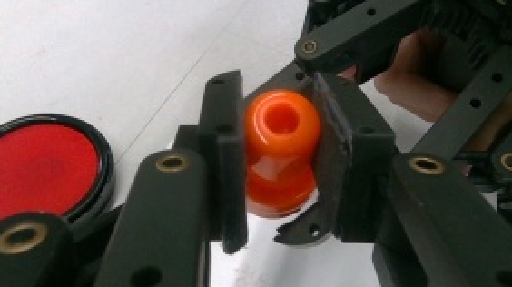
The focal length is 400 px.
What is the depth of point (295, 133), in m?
0.102
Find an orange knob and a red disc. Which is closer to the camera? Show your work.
Orange knob: pixel (280, 113), depth: about 10.6 cm
Red disc: pixel (35, 169), depth: about 18.4 cm
Depths: 10.6 < 18.4
Closer: orange knob
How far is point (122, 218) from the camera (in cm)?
6.4
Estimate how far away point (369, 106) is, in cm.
9.4
